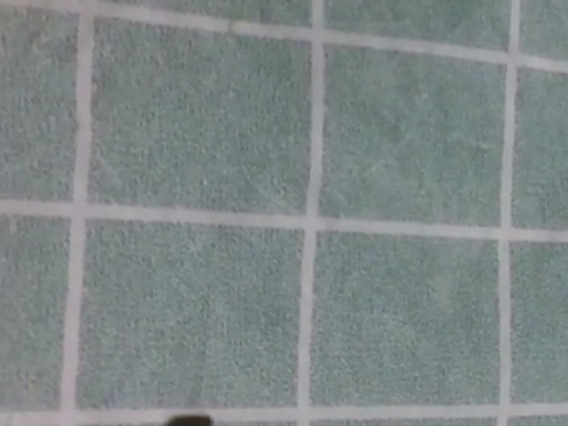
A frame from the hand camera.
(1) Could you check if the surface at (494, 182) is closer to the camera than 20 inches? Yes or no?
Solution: Yes.
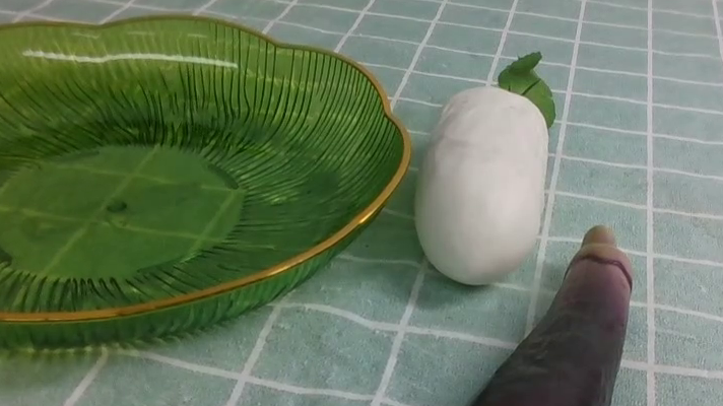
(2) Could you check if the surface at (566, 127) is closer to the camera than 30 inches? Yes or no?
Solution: Yes.
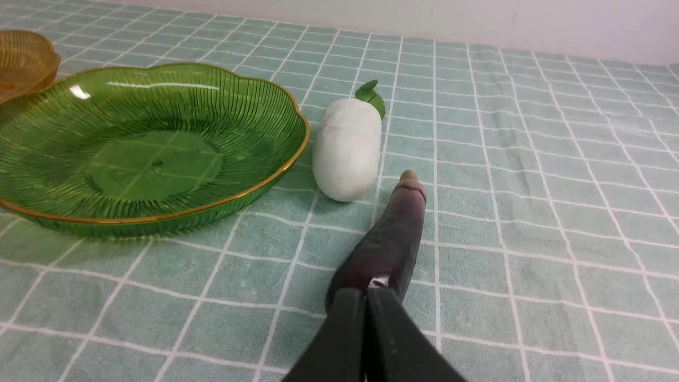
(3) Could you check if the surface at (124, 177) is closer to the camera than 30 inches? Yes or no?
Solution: Yes.
